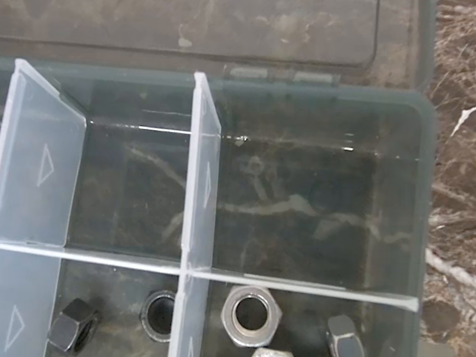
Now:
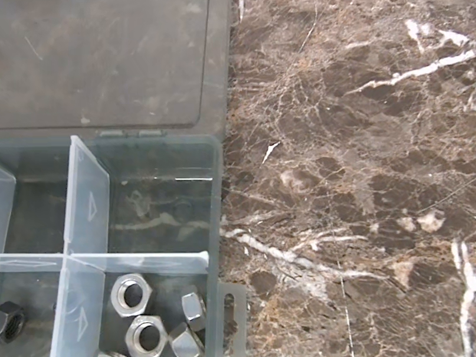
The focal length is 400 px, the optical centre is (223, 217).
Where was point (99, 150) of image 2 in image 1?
[226, 97]
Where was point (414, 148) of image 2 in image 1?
out of view
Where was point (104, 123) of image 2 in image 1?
[212, 49]
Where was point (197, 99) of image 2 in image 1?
[359, 25]
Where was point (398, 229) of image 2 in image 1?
out of view
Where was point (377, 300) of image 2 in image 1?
out of view
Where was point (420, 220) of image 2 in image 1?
out of view
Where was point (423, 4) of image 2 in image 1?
out of view
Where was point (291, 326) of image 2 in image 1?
out of view
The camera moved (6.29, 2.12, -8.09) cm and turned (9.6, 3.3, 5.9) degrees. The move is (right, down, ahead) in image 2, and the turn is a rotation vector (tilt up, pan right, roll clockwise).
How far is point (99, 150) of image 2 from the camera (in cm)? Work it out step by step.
Same point in image 1: (226, 97)
Lens distortion: small, but non-square pixels can throw off triangulation
Depth ≈ 24.0 cm
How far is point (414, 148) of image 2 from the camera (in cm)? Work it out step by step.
Same point in image 1: out of view, so can't triangulate
Depth ≈ 26.2 cm
